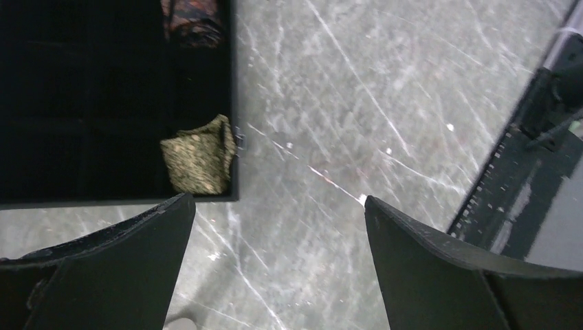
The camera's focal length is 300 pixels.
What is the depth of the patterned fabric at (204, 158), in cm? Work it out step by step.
True size ≈ 7.9 cm
Edges: (167, 169), (236, 149)
Apparent size = √((236 − 167)² + (169 − 149)²) = 72 px
Distance from the camera = focal length × true size ÷ apparent size = 300 × 7.9 ÷ 72 = 32.9 cm
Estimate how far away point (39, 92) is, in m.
0.307
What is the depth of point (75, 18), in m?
0.323
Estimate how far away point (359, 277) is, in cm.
39.9
